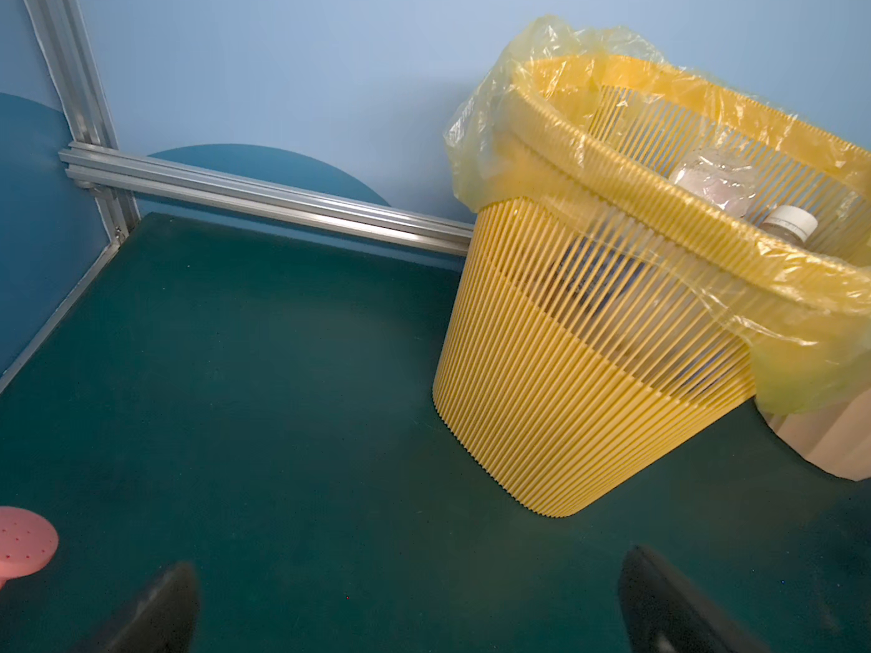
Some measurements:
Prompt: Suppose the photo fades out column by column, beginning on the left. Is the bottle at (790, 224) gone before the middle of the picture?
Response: no

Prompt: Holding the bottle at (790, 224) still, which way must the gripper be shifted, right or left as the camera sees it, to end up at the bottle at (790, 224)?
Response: right

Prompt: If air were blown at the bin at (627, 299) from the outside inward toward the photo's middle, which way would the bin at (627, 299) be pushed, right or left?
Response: left

